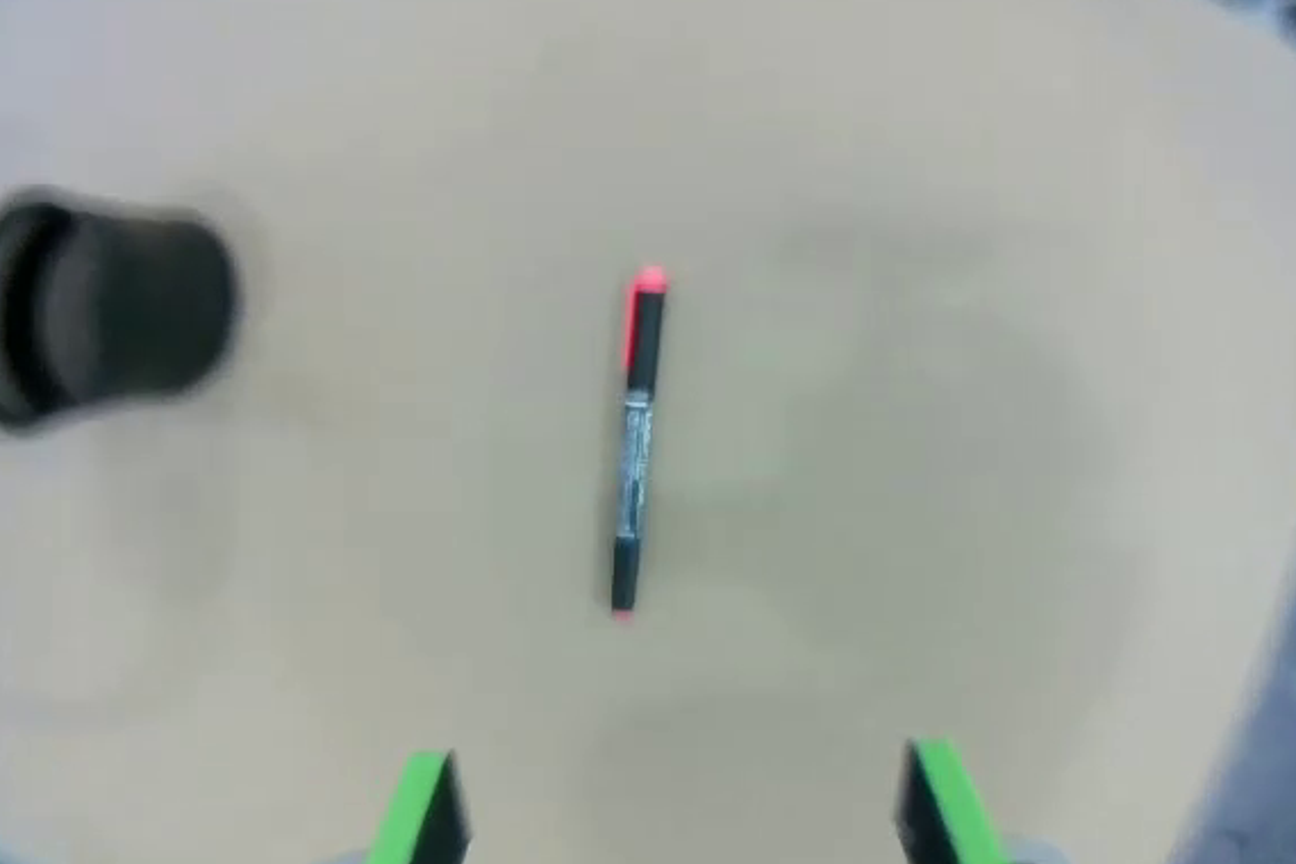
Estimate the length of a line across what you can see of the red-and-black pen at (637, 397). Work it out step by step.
Physical size: about 13.7 cm
Opposite edges: (617, 612), (650, 266)
Size in pixels = sqrt((650 - 617)^2 + (612 - 266)^2) = 348 px
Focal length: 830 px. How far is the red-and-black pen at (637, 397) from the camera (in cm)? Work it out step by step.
Distance = focal length * physical size / size in pixels = 830 * 13.7 / 348 = 32.7 cm
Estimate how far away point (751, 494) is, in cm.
32.7
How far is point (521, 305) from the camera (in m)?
0.309
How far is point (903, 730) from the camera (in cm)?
35.2
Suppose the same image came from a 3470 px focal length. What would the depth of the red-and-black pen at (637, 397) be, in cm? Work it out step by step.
Distance = focal length * physical size / size in pixels = 3470 * 13.7 / 348 = 136.6 cm
